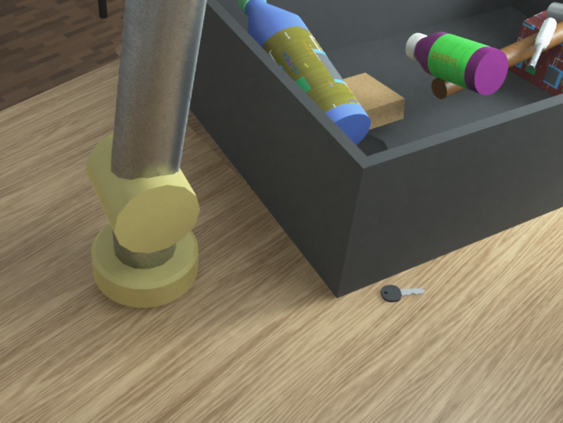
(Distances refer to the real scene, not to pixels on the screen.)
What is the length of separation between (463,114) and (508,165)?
0.828 feet

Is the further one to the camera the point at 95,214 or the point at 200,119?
the point at 200,119

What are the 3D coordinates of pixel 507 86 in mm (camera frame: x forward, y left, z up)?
(1072, -313, 173)

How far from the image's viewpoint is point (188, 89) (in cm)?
62.4

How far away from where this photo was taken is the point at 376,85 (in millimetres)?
948

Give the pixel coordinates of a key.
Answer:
(397,292)

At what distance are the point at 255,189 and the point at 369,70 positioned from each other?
304 mm

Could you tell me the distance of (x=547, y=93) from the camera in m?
1.067

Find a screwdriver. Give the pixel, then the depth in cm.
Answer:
[542, 40], 91.2 cm

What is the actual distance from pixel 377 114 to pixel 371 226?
0.232 meters

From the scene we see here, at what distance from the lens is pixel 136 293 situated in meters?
0.724

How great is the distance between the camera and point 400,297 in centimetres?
77.5

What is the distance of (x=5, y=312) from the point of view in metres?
0.725

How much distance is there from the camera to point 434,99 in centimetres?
103.5

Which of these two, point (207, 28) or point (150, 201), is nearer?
point (150, 201)

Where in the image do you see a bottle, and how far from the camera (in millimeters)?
[459, 60], 816 millimeters

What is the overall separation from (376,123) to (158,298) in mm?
348

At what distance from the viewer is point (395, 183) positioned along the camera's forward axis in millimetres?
694

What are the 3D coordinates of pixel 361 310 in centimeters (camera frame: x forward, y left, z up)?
(76.3, -7.9, -9.8)

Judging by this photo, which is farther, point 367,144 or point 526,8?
point 526,8
